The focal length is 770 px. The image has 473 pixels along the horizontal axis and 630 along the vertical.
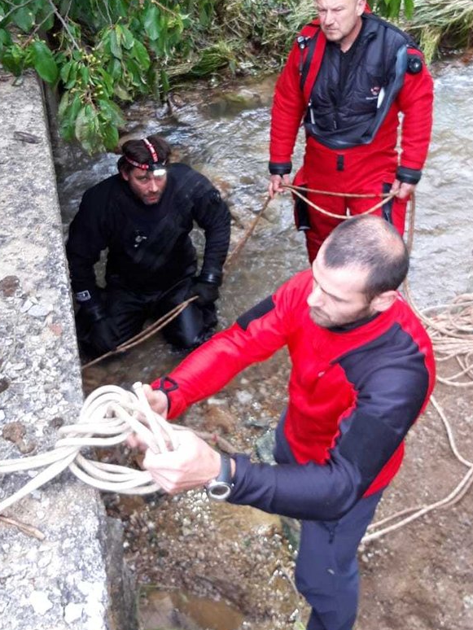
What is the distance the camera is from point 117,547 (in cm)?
210

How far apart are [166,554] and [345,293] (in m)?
1.63

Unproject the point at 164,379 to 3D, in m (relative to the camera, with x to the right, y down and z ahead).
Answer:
(-0.20, 0.17, 2.12)

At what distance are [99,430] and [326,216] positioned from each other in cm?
286

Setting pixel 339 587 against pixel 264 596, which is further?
pixel 264 596

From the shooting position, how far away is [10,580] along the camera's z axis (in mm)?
1743

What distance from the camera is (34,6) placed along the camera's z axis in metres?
3.15

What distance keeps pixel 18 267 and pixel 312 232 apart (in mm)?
2244

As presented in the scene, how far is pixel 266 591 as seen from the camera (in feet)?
9.69

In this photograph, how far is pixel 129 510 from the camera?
323cm

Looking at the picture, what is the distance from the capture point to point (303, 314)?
215cm

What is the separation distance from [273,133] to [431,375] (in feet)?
7.83

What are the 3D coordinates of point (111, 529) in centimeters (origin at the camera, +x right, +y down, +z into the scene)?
(-33, 56, 208)

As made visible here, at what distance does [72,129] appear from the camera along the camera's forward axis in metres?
3.12

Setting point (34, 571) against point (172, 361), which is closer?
point (34, 571)

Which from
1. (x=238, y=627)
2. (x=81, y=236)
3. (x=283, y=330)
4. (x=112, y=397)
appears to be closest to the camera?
(x=112, y=397)

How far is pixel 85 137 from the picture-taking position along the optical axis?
319cm

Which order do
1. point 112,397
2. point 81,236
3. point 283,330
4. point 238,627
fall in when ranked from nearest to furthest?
point 112,397 → point 283,330 → point 238,627 → point 81,236

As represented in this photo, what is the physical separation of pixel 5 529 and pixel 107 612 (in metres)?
0.31

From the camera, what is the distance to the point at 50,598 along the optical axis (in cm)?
173

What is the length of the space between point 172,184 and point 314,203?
86 cm

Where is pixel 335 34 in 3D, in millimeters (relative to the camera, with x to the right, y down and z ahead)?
(470, -1324, 3562)

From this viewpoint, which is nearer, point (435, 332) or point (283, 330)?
point (283, 330)
